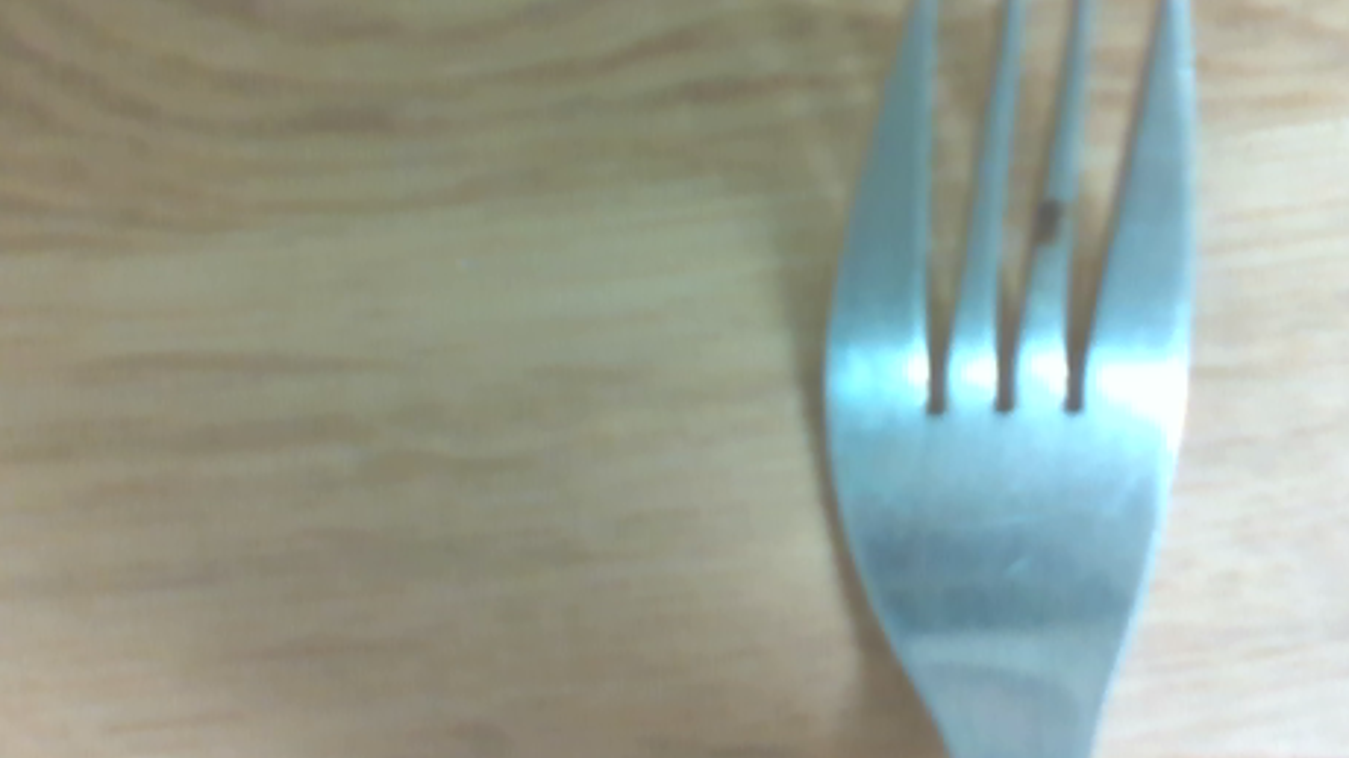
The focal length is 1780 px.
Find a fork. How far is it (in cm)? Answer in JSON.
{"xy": [997, 468], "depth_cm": 14.0}
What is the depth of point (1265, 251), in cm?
14.3
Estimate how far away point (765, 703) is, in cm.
14.5
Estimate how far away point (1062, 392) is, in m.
0.14
